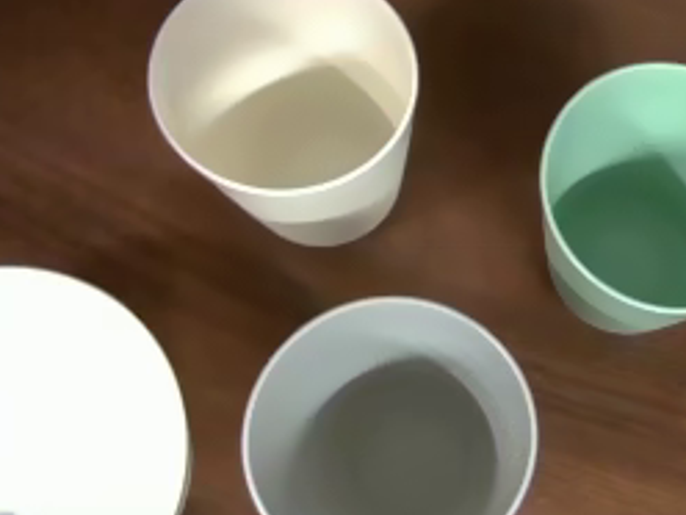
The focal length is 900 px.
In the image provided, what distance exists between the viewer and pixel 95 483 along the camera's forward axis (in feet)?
1.097

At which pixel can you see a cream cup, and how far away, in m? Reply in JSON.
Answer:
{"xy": [283, 98], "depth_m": 0.340}

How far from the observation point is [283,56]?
326 millimetres

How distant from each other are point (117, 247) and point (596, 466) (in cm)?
19.7

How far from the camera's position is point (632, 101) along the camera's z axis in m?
0.278

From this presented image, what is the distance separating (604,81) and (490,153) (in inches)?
3.76

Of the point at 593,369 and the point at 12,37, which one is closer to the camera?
the point at 593,369

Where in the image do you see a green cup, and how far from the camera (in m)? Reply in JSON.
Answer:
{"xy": [668, 195], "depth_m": 0.324}

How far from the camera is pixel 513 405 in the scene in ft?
0.825

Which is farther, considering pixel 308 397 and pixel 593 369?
pixel 593 369

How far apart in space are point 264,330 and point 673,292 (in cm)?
15.4

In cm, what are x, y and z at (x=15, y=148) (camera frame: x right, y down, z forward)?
(-12.2, -4.1, 38.3)

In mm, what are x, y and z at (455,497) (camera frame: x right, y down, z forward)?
(40, 84, 314)

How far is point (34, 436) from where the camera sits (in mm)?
343

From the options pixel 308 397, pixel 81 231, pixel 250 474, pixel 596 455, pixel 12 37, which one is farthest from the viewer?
pixel 12 37

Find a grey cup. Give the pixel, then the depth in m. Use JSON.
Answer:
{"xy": [391, 438], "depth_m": 0.323}

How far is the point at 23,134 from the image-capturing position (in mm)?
385

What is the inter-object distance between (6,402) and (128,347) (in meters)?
0.066

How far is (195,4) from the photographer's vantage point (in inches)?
11.48

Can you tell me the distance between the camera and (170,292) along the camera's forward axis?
1.172ft
